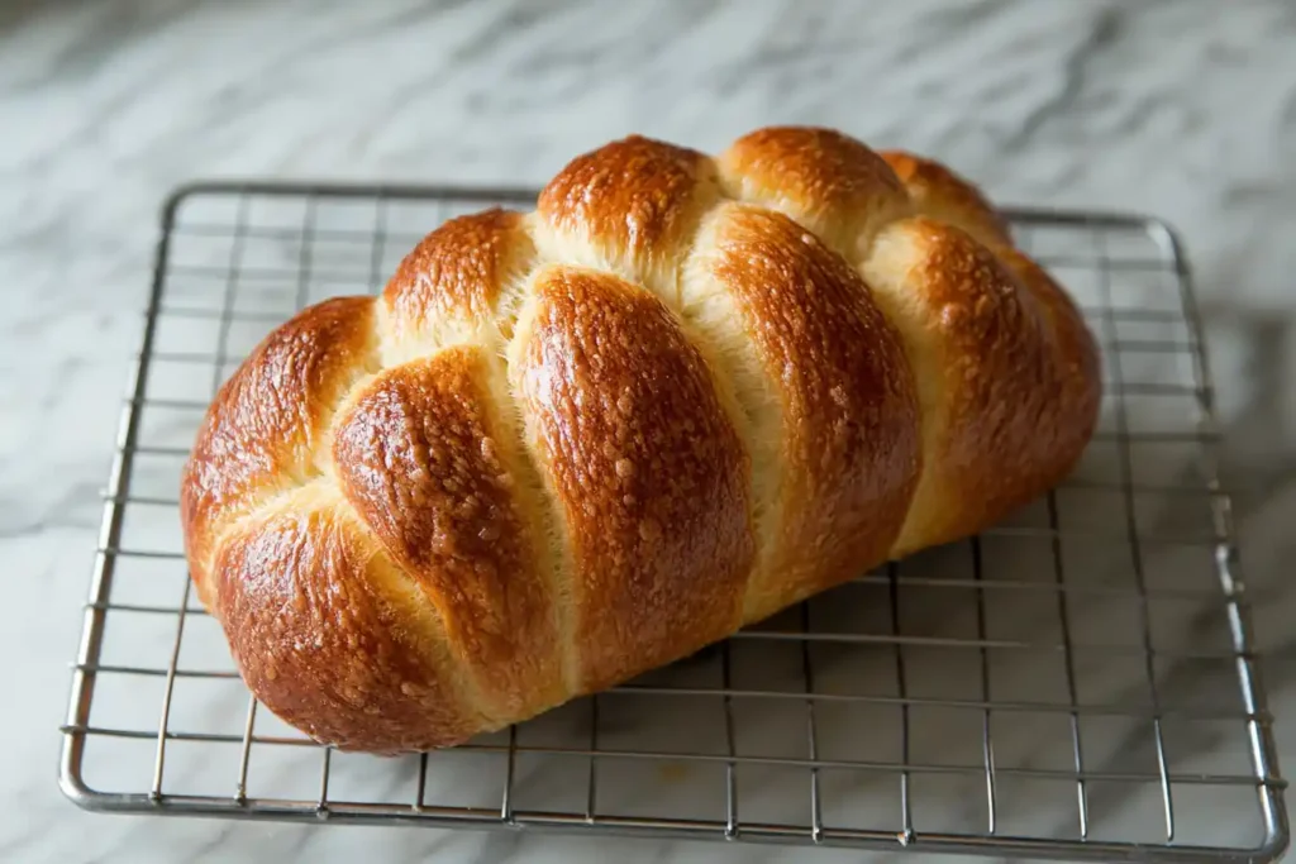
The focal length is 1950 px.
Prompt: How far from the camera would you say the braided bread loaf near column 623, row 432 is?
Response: Roughly 0.543 meters

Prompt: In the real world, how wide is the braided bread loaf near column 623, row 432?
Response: Roughly 0.139 meters

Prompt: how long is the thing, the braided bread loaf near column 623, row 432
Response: Roughly 0.260 meters

